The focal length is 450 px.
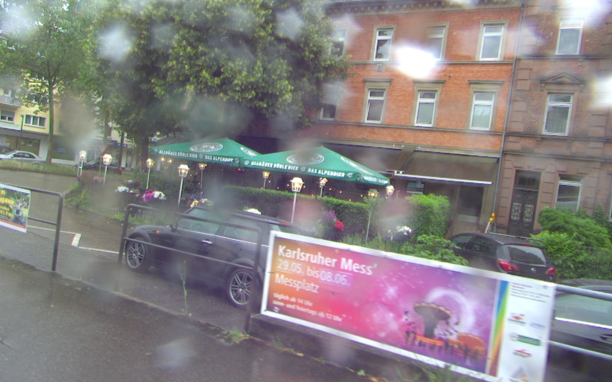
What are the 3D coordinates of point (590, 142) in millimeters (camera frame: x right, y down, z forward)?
(12934, -2161, 21891)

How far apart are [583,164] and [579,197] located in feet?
4.93

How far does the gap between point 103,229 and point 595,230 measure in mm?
18833

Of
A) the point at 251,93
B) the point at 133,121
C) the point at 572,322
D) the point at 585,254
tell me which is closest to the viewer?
the point at 572,322

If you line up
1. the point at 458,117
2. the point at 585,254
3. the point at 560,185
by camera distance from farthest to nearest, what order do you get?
the point at 458,117 > the point at 560,185 > the point at 585,254

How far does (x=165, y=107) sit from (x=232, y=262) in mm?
15543

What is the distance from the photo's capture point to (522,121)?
2296 centimetres

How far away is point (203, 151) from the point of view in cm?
1592

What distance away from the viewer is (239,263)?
22.6 feet

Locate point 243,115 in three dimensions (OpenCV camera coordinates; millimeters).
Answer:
(-3023, -3502, 21671)

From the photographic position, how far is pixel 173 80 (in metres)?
18.6

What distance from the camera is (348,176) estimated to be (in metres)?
13.3

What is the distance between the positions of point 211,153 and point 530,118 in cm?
1601

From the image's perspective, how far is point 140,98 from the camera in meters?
23.5

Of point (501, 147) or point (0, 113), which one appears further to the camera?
point (0, 113)

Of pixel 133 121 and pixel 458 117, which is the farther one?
pixel 458 117

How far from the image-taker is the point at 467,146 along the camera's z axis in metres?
24.1

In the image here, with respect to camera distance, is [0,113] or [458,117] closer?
[458,117]

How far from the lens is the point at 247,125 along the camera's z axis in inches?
1001

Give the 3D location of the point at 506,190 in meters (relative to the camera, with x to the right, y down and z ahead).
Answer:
(9.82, -0.05, 23.17)

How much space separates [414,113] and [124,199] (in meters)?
16.1

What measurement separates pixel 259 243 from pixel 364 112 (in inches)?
797

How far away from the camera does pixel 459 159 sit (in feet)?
77.8
